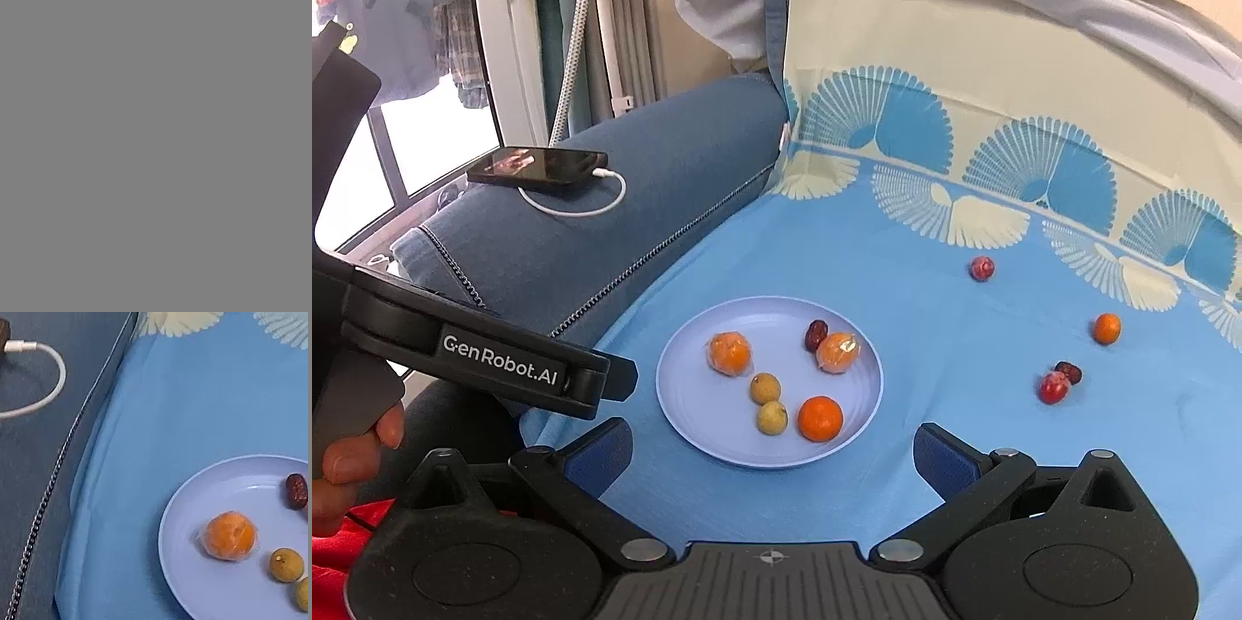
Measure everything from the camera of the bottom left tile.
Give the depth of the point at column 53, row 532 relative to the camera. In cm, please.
33.3
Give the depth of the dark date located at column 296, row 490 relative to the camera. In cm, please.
37.1
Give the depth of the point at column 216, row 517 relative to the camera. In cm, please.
33.2
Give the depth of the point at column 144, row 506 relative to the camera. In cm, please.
38.3
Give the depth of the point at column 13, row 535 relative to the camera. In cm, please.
28.6
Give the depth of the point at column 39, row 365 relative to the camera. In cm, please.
33.1
